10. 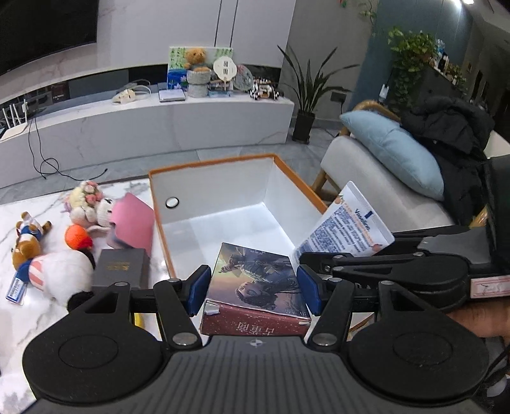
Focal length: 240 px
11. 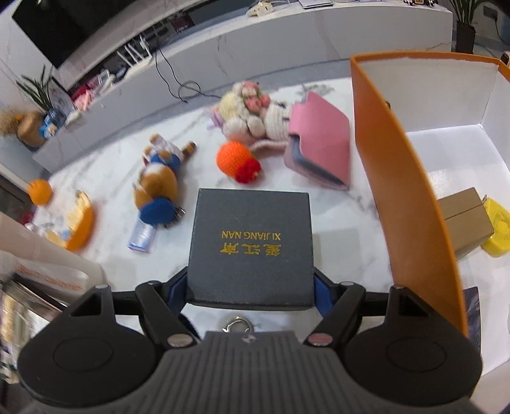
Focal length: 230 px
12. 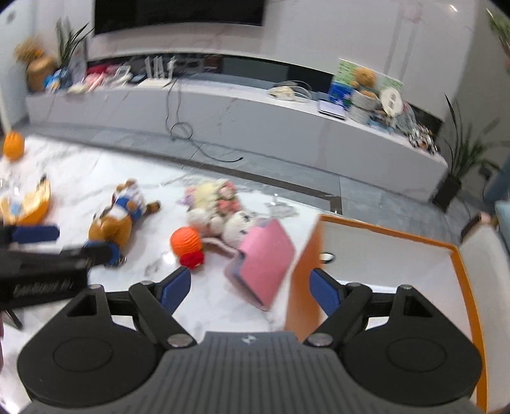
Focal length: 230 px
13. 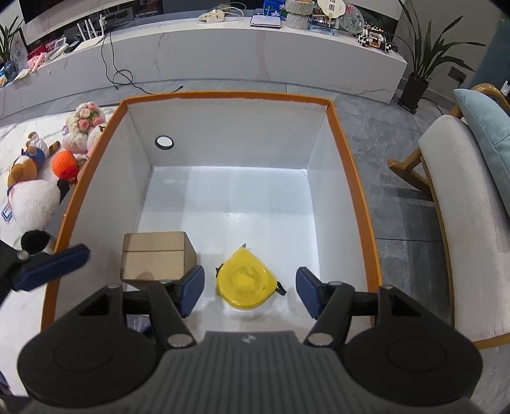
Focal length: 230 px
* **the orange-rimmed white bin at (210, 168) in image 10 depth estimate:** 35.6 centimetres.
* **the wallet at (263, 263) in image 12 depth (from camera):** 27.5 centimetres.
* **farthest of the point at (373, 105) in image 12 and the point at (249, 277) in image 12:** The point at (373, 105) in image 12.
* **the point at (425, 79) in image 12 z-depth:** 91.9 centimetres.
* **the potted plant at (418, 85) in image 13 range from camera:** 95.4 centimetres.
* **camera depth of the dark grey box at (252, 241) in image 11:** 12.1 centimetres.
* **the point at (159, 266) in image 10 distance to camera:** 33.2 centimetres.
